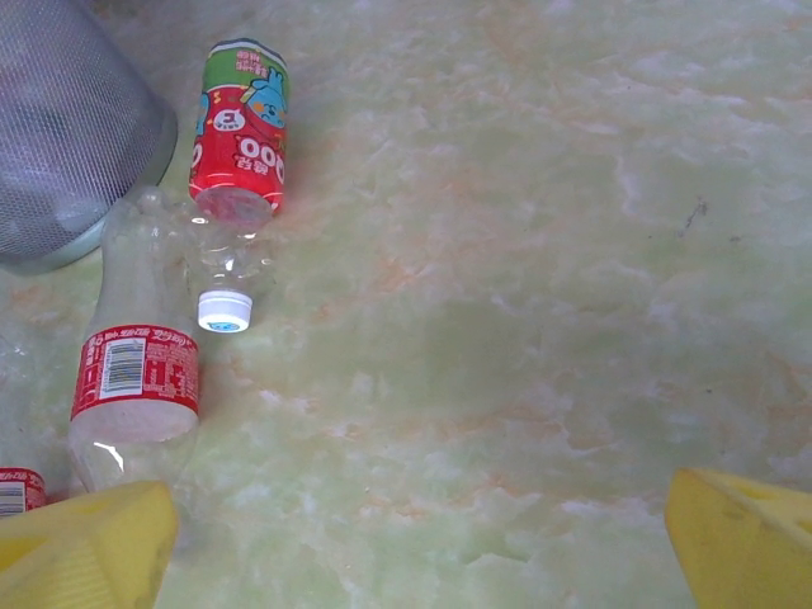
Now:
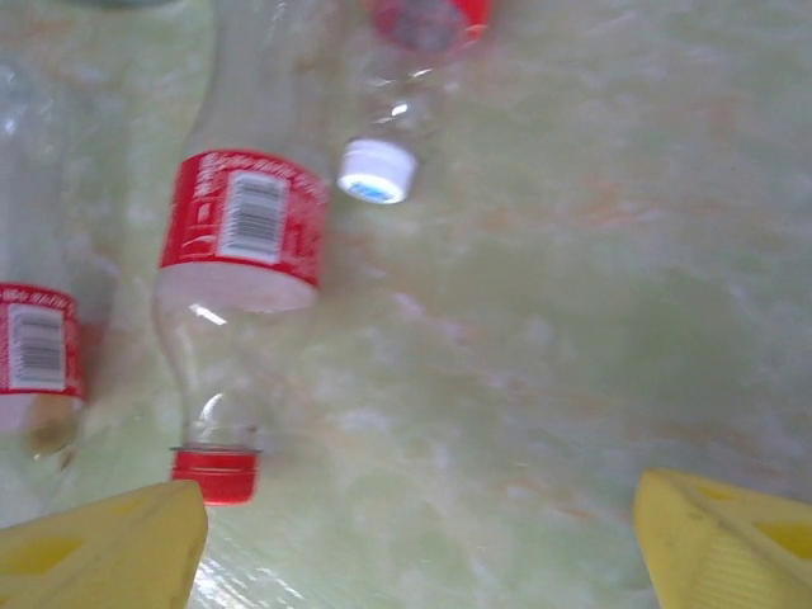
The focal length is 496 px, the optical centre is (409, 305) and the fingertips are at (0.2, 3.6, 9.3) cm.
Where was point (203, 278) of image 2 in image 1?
[93, 419]
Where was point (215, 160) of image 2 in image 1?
[95, 340]
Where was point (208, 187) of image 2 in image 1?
[93, 358]
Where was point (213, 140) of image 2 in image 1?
[97, 328]
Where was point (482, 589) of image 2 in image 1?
[354, 601]
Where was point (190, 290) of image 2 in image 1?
[87, 431]
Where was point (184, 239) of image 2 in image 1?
[80, 397]
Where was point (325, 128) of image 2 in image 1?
[187, 297]
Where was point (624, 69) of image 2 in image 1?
[391, 179]
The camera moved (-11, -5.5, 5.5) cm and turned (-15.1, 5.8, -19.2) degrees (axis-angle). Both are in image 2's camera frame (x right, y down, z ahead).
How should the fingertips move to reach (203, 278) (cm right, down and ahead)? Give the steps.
Match in image 1: (93, 419)
Lens distortion: small
Without the rotation = (93, 419) rotated by (15.1, -5.8, 19.2) degrees = (17, 165)
Disparity in x = 17 - 203 = -186 px
Pixels from centre = 17 - 409 = -392 px
Depth = (focal length * move right - pixels from centre * move ahead) / disparity = (496 * (-11) - (-392) * 5.5) / (-186) = (-5456 - (-2156)) / (-186) = -3300 / (-186) = 17.7 cm
Right of the camera = (x - centre x) * depth / focal length = (203 - 409) * 17.7 / 496 = -7.4 cm
Down from the camera = (y - centre y) * depth / focal length = (278 - 305) * 17.7 / 496 = -1.0 cm
Offset = (right, down, depth) - fingertips = (-7.4, -1.0, 17.7) - (0.2, 3.6, 9.3) = (-7.6, -4.6, 8.4) cm
Between the fingers? no
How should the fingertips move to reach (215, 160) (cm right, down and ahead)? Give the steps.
Match in image 1: (95, 340)
Lens distortion: small
Without the rotation = (95, 340) rotated by (15.1, -5.8, 19.2) degrees = (33, 79)
Disparity in x = 33 - 215 = -182 px
Pixels from centre = 33 - 409 = -376 px
Depth = (focal length * move right - pixels from centre * move ahead) / disparity = (496 * (-11) - (-376) * 5.5) / (-182) = (-5456 - (-2068)) / (-182) = -3388 / (-182) = 18.6 cm
Right of the camera = (x - centre x) * depth / focal length = (215 - 409) * 18.6 / 496 = -7.3 cm
Down from the camera = (y - centre y) * depth / focal length = (160 - 305) * 18.6 / 496 = -5.4 cm
Offset = (right, down, depth) - fingertips = (-7.3, -5.4, 18.6) - (0.2, 3.6, 9.3) = (-7.5, -9.0, 9.3) cm
Between the fingers? no
